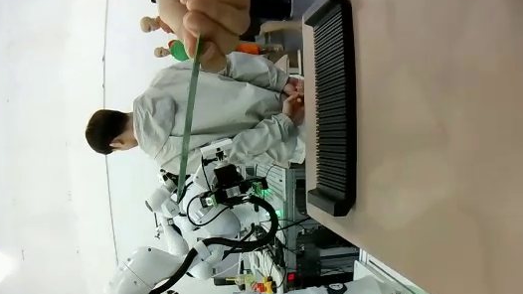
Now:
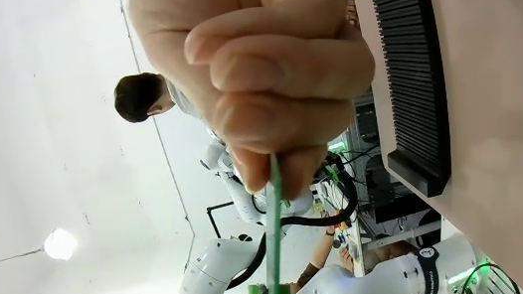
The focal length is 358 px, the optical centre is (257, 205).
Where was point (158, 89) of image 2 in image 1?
[124, 125]
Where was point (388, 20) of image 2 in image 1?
[322, 78]
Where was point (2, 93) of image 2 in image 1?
out of view
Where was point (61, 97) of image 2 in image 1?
[27, 127]
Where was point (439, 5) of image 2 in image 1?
[359, 62]
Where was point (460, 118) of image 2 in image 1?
[365, 149]
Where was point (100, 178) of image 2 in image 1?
[45, 216]
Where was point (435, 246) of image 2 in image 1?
[345, 283]
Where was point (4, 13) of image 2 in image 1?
out of view
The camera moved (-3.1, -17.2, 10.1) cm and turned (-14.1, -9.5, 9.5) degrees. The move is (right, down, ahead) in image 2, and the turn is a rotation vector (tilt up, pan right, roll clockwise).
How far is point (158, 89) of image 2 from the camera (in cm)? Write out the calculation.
Same point in image 1: (124, 125)
Lens distortion: too large to triangulate
Estimated depth ≈ 129.1 cm
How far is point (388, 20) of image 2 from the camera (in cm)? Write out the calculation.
Same point in image 1: (322, 78)
Lens distortion: too large to triangulate
Estimated depth ≈ 56.3 cm
